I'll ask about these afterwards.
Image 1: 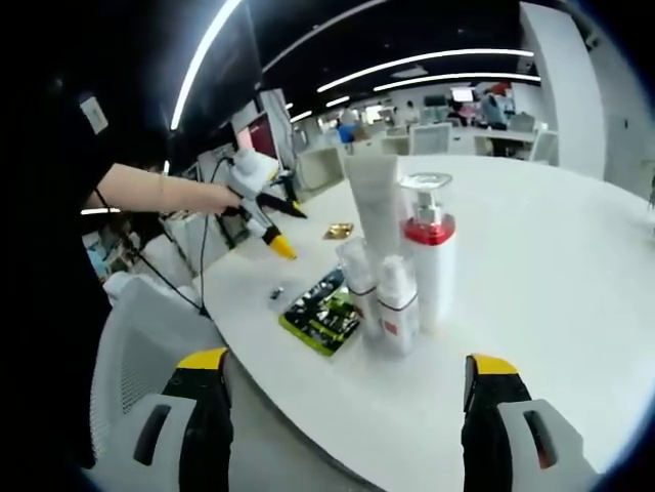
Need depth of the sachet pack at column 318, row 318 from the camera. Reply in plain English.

Judging by eye, the sachet pack at column 318, row 318 is 28.3 centimeters from the camera.

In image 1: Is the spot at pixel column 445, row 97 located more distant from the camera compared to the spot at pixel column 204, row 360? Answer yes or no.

yes

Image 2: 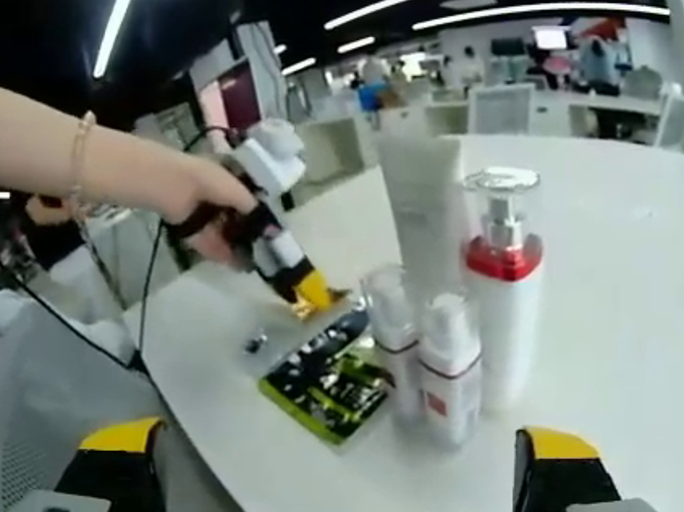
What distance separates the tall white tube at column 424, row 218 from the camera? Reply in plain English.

Along the camera's viewing axis, the tall white tube at column 424, row 218 is 18.9 centimeters out.

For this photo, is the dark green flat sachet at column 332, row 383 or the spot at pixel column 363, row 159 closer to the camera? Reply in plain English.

Comparing how far the dark green flat sachet at column 332, row 383 and the spot at pixel column 363, row 159 are from the camera, the nearer is the dark green flat sachet at column 332, row 383.

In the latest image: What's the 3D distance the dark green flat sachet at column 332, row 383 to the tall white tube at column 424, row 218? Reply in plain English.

The dark green flat sachet at column 332, row 383 and the tall white tube at column 424, row 218 sit about 16.8 centimeters from each other.

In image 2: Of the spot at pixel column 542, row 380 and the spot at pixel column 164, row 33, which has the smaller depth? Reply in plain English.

For the spot at pixel column 542, row 380 versus the spot at pixel column 164, row 33, closer to the camera is the spot at pixel column 542, row 380.

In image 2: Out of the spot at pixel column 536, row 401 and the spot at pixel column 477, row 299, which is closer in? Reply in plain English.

Between the spot at pixel column 536, row 401 and the spot at pixel column 477, row 299, the one more in the foreground is the spot at pixel column 477, row 299.

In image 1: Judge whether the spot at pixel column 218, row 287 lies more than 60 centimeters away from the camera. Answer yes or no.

no

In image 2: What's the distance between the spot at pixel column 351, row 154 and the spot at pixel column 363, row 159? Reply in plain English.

The distance of the spot at pixel column 351, row 154 from the spot at pixel column 363, row 159 is about 34.1 centimeters.

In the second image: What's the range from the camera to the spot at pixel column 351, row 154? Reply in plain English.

The distance from the camera to the spot at pixel column 351, row 154 is 337.7 centimeters.

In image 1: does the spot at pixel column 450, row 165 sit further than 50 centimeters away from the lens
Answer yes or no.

yes

